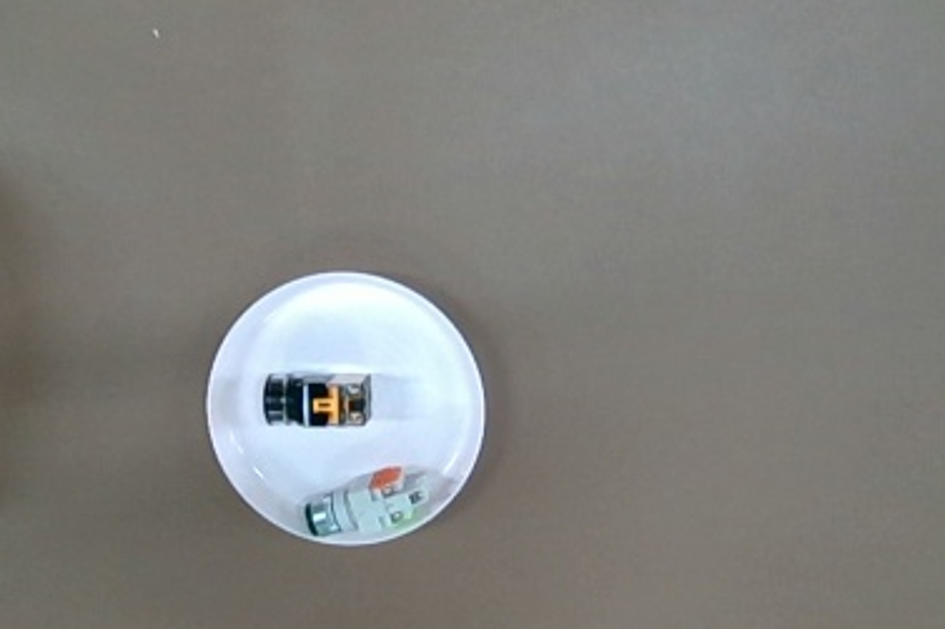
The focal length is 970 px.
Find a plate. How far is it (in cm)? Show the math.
Position in the image: (337, 324)
Edges: (206, 409), (485, 409)
Size in pixels = 485 - 206 = 279 px
Physical size ≈ 18.5 cm
Distance = focal length * physical size / size in pixels = 970 * 18.5 / 279 = 64.3 cm
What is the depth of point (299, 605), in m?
0.678
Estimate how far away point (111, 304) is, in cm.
65.6
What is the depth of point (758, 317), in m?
0.637
